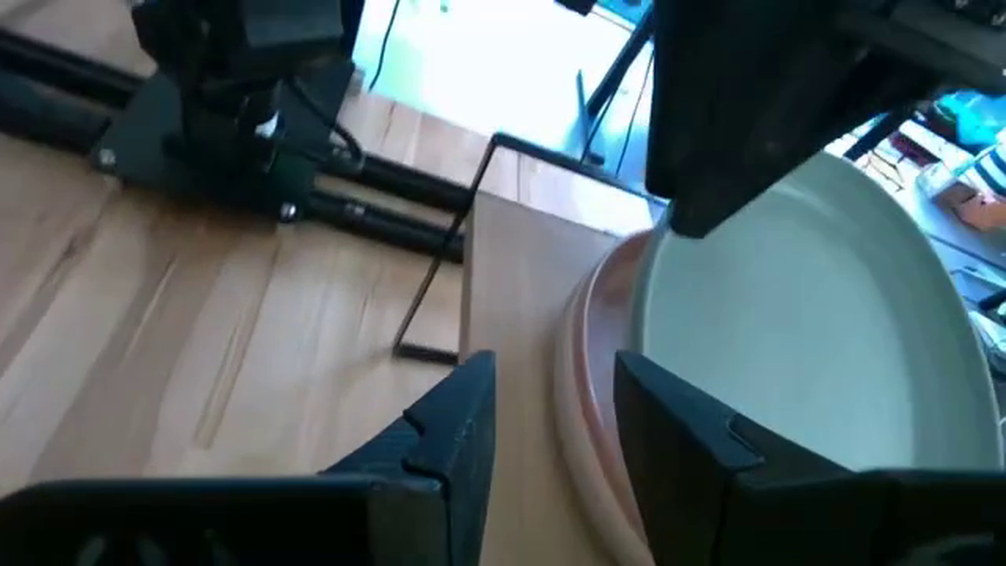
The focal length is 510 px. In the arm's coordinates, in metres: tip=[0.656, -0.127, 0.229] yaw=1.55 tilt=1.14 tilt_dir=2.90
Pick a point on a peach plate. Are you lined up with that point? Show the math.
Peach plate: at (580, 392)
Spot straight below the gripper: below the picture
Offset right in the picture ≈ 0.037 m
Offset up in the picture ≈ 0.030 m
Picture right, in the arm's axes = (cos(yaw), sin(yaw)) = (cos(1.55), sin(1.55)) = (0.021, 1.000)
Picture up, in the arm's axes = (-sin(yaw), cos(yaw)) = (-1.000, 0.021)
Move = offset right * picture right + offset up * picture up = 0.037 * (0.021, 1.000) + 0.030 * (-1.000, 0.021) = (-0.029, 0.038) m
Goal = tip + move = (0.656, -0.127) + (-0.029, 0.038) = (0.627, -0.089) m
Distance to move = sqrt((-0.029)^2 + 0.038^2) = 0.048 m
Lined up (within 0.02 m)? 0.048 >= 0.02, so no
